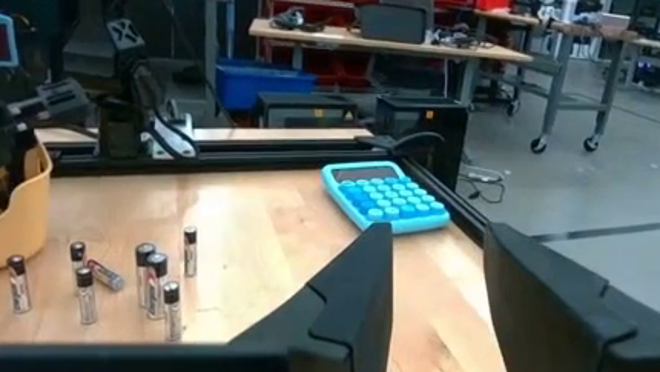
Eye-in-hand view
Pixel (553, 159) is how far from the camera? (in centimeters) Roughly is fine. approximately 347 centimeters
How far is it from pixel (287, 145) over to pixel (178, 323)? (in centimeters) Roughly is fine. approximately 38 centimeters
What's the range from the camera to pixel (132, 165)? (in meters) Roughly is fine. approximately 0.63 meters
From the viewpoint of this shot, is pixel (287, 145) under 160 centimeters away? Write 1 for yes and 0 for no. 1
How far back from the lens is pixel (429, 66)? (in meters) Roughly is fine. approximately 3.32 meters
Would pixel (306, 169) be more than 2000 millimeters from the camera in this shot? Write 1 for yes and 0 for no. 0
